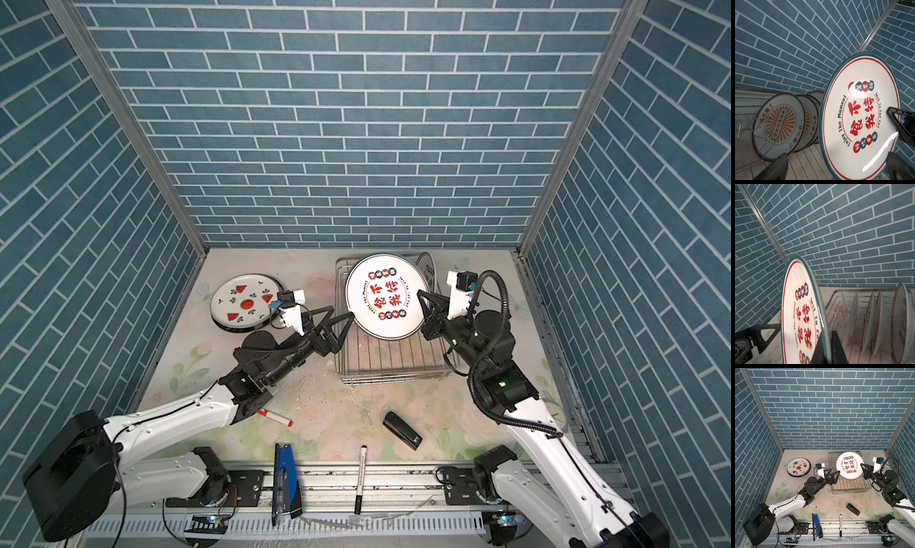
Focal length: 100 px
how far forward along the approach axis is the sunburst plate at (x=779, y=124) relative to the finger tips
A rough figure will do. 0.18m
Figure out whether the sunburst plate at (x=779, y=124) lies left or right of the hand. left
